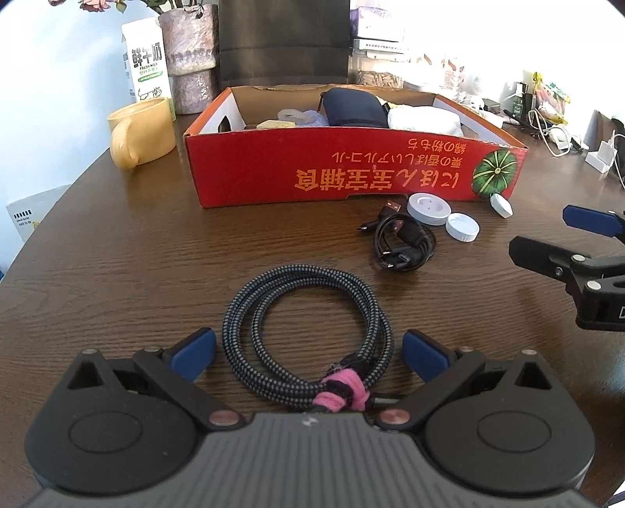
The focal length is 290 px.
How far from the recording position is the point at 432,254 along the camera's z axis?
20.6 cm

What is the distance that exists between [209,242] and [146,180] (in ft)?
0.557

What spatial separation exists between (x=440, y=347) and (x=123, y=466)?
0.114 metres

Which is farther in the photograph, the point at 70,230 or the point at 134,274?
the point at 70,230

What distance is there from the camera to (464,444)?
0.045 meters

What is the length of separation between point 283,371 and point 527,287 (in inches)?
7.66

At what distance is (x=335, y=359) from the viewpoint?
148 millimetres

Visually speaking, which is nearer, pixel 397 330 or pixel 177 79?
pixel 397 330

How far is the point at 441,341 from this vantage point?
0.155m

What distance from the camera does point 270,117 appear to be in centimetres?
40.0

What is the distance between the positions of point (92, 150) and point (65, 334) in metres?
0.743

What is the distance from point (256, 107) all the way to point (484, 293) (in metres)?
0.385

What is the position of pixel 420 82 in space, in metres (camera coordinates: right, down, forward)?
(0.256, -0.416, 0.552)

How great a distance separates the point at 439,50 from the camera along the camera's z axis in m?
0.521

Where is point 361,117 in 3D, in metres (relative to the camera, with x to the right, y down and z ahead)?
(0.052, -0.145, 0.267)

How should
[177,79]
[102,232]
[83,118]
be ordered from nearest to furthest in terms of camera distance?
1. [102,232]
2. [177,79]
3. [83,118]

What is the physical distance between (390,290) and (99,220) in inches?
11.37

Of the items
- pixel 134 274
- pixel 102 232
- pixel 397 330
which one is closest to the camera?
pixel 397 330

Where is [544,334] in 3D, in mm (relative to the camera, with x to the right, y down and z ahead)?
(165, 52, 152)

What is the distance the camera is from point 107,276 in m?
0.191

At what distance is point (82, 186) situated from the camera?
312 millimetres

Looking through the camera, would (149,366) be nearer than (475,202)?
Yes

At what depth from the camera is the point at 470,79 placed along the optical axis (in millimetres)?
556
